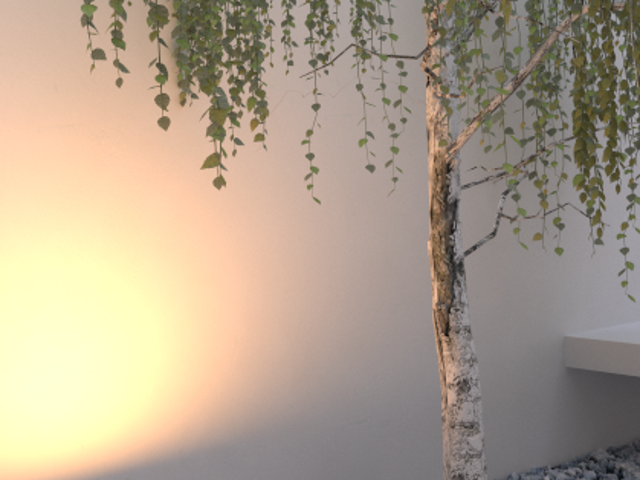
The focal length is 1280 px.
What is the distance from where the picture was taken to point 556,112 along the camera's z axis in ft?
13.4

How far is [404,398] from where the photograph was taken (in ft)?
12.5

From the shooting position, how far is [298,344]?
3.61 metres

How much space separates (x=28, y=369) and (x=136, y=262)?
14.4 inches

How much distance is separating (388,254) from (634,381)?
1.12 metres

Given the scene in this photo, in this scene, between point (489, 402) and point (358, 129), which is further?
point (489, 402)

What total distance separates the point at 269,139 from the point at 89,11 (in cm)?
79

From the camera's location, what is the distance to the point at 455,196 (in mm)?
3193

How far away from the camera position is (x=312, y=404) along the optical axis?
143 inches

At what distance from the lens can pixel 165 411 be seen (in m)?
3.41

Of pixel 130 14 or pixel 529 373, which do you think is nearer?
pixel 130 14

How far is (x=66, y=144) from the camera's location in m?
3.26

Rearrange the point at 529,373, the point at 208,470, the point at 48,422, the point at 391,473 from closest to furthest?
the point at 48,422 → the point at 208,470 → the point at 391,473 → the point at 529,373

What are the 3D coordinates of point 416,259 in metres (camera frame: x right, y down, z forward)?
(0.29, 0.06, 3.80)

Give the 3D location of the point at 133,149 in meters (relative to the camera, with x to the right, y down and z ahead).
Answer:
(-0.46, -0.23, 3.35)

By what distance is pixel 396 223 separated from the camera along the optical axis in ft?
12.4

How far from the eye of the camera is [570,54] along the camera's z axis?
4.10 metres

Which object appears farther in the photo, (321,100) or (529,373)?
(529,373)

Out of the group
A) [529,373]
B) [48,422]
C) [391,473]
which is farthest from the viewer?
[529,373]

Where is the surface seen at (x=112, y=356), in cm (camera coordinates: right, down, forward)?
(-50, 29, 333)

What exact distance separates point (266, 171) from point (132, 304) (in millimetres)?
505

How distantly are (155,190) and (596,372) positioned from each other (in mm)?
1666

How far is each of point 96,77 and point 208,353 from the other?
0.76 meters
